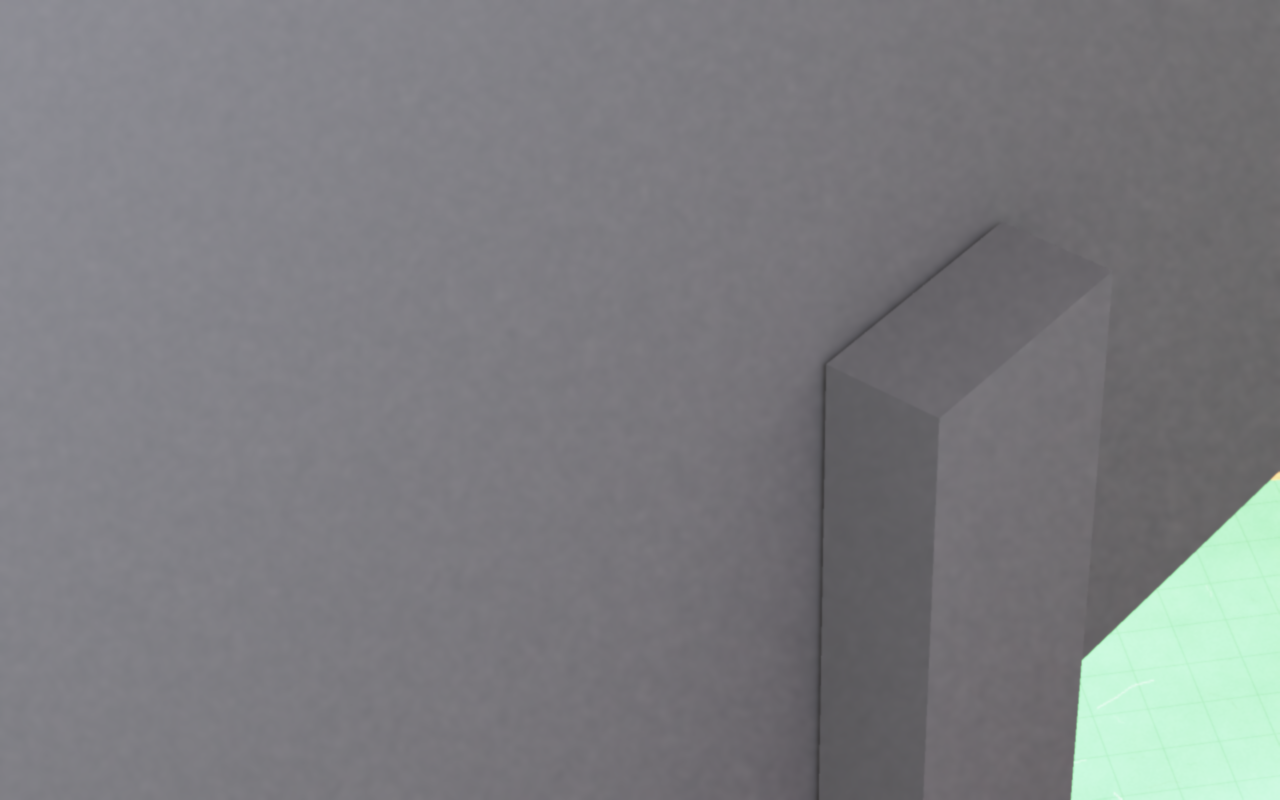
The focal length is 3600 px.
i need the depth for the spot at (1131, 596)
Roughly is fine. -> 32 inches or so.
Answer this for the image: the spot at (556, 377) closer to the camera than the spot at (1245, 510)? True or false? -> true
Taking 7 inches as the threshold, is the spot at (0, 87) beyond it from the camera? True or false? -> true
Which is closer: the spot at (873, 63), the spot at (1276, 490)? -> It's the spot at (873, 63).
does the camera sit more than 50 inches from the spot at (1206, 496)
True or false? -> false
